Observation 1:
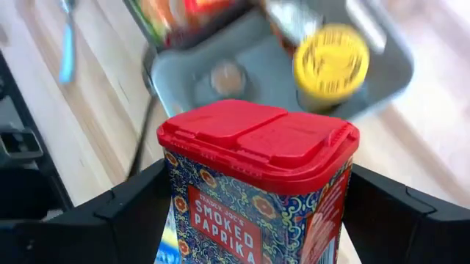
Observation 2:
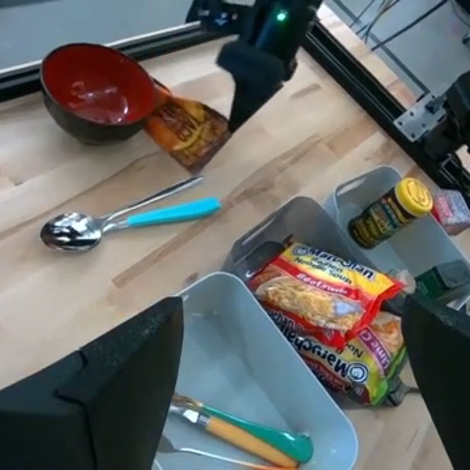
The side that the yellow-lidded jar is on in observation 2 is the right.
